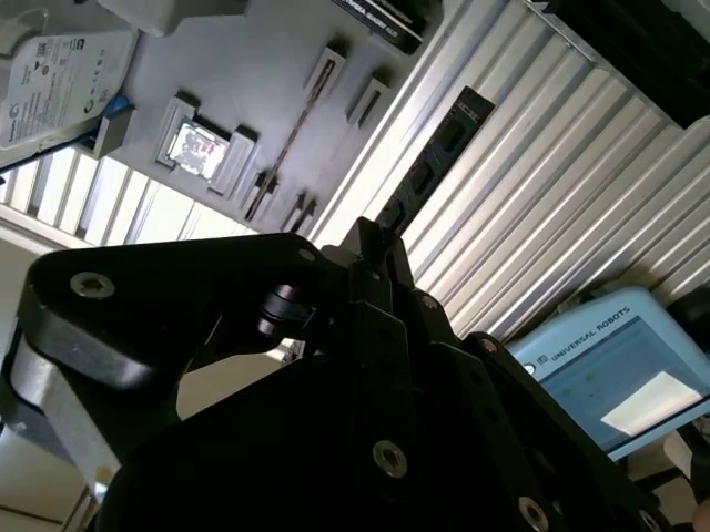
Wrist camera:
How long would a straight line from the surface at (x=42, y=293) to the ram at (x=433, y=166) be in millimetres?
~110 mm
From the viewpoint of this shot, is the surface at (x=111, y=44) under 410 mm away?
yep
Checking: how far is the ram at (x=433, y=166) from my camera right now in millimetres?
It's roughly 141 mm from the lens.
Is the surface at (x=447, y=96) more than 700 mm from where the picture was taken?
nope
